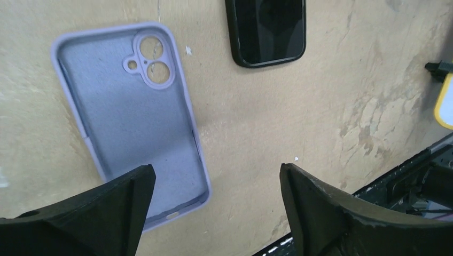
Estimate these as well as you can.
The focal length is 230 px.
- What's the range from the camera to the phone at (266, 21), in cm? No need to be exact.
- The picture puts the phone at (266, 21) at a depth of 19 centimetres.
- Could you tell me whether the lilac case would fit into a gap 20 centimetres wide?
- yes
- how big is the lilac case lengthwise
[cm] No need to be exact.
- Lengthwise, the lilac case comes in at around 16 centimetres.
